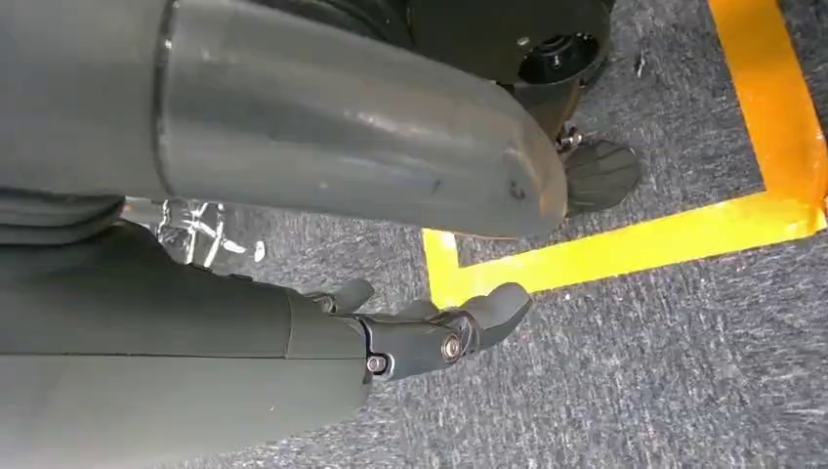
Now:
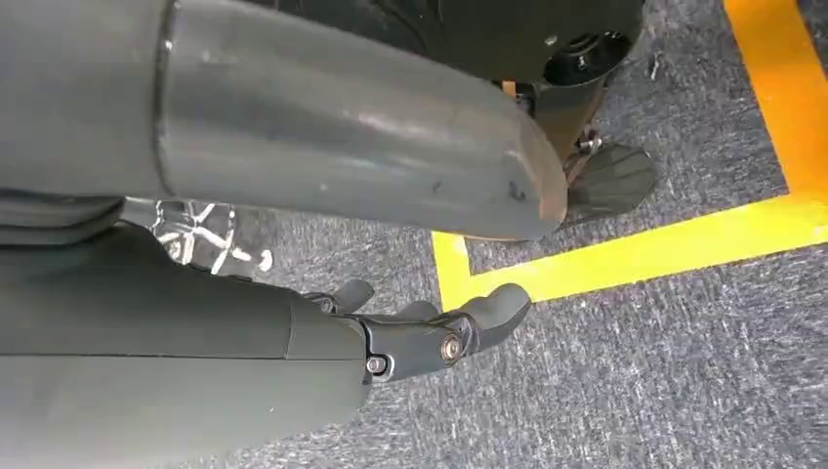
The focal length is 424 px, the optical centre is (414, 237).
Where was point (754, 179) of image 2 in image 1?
[733, 176]
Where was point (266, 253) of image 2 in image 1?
[259, 245]
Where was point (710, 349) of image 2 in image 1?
[687, 340]
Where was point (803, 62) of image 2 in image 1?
[783, 61]
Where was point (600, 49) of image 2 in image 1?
[573, 49]
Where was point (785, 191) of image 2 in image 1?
[762, 188]
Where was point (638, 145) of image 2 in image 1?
[623, 141]
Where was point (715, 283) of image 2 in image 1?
[693, 277]
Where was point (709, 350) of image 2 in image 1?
[686, 341]
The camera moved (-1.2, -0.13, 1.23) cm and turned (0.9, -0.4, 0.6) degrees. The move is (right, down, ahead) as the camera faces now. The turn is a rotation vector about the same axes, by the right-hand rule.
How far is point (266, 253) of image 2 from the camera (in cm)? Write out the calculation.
Match in image 1: (259, 245)
Lens distortion: small
Corrected for the turn = (259, 245) rotated by (-0.9, 0.4, -0.6) degrees = (262, 253)
Parallax in x = 262 − 266 = -4 px, too small to triangulate
Estimated depth ≈ 101.9 cm
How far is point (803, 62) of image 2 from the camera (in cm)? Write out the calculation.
Match in image 1: (783, 61)
Lens distortion: small
Corrected for the turn = (783, 61) rotated by (-0.9, 0.4, -0.6) degrees = (784, 64)
Parallax in x = 784 − 803 = -19 px
Pixels from centre = 784 − 414 = 370 px
Depth = (focal length × move right − pixels from centre × move ahead) / parallax = (424 × (-1.2) − 370 × 1.23) / (-19) = (-508.8 − 455.1) / (-19) = -963.9 / (-19) = 50.7 cm
